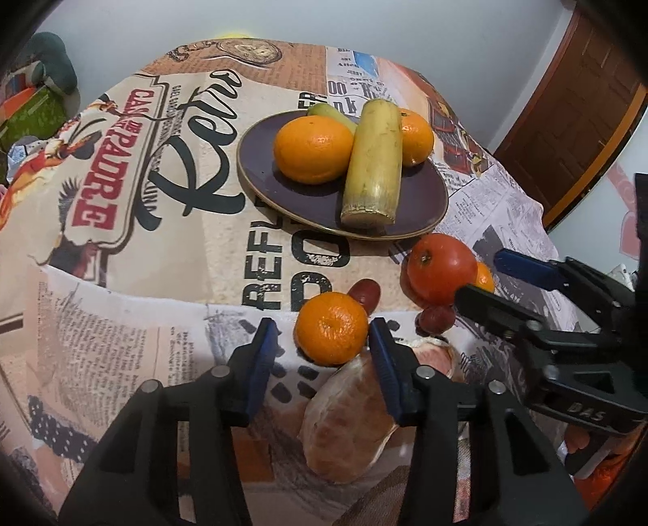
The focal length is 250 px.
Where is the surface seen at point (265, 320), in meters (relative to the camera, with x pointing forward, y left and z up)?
(0.113, 0.028, -0.028)

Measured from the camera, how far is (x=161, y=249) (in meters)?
0.139

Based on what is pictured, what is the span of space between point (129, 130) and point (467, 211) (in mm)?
376

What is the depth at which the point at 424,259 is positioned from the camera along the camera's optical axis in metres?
0.149

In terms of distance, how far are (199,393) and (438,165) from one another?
1.051ft

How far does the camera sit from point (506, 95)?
4.016ft

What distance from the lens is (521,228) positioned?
0.255 m

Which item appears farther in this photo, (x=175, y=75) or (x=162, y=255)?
(x=175, y=75)

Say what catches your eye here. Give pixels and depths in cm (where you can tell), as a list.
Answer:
- small mandarin [485, 277]: 16.0 cm
- dark purple plate [280, 190]: 17.0 cm
- wooden door [587, 117]
- red tomato [442, 269]: 13.9 cm

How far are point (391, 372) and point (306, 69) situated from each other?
18.78 inches

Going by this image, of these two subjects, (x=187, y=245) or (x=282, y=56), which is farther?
(x=282, y=56)

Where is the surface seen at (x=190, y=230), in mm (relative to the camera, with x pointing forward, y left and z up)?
(150, 91, 21)

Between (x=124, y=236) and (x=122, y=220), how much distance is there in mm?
16

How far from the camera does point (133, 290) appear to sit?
12.0 centimetres

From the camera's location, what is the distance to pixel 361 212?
0.139m

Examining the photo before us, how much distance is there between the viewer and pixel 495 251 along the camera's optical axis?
218 millimetres

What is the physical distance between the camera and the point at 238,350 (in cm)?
9.1

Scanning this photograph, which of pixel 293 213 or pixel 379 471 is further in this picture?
pixel 293 213
